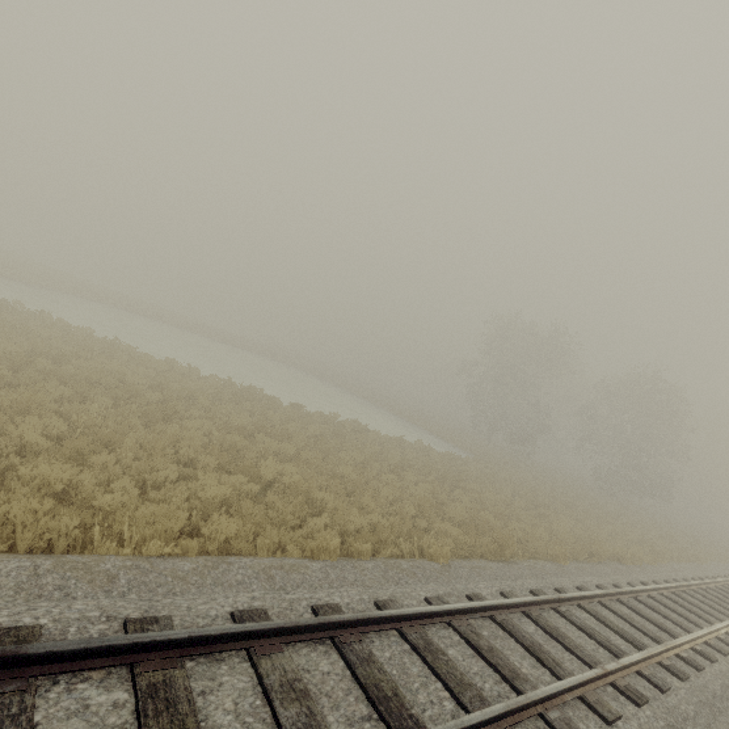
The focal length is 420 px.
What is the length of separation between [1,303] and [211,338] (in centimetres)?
2776

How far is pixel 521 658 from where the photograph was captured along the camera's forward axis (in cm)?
610

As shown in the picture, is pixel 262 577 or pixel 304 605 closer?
pixel 304 605

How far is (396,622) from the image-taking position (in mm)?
5698

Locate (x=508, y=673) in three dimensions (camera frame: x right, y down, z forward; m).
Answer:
(1.91, 4.08, 5.56)

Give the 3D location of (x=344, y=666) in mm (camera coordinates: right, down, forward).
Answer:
(-209, 3323, 4699)

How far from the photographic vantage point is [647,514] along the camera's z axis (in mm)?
33273

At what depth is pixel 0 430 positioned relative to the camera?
8156 mm

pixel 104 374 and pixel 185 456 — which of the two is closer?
pixel 185 456

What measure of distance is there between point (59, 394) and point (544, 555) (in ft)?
46.7

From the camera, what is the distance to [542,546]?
1310 centimetres

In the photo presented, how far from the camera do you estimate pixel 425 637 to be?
566 centimetres

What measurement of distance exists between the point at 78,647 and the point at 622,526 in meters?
26.6

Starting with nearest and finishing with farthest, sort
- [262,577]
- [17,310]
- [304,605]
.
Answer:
[304,605] < [262,577] < [17,310]

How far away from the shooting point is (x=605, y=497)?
34.2m

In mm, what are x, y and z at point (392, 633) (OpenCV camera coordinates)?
(387, 3549, 5589)

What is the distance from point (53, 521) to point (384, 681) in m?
4.72

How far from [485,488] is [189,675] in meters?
15.7

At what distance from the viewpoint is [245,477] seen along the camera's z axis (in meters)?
9.26

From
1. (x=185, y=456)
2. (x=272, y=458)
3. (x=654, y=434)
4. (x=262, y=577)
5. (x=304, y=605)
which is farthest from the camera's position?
(x=654, y=434)

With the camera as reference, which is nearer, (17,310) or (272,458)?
(272,458)
